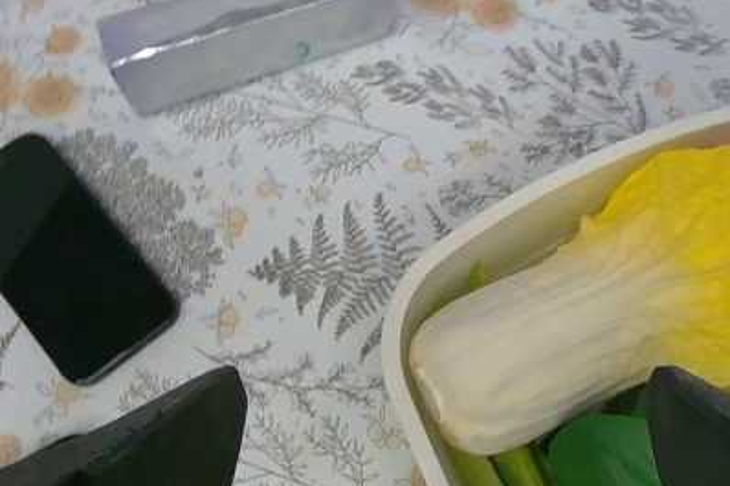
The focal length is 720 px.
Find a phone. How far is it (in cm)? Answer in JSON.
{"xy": [76, 279], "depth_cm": 39.8}
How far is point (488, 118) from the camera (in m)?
0.45
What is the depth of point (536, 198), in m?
0.35
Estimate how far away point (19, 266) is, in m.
0.40
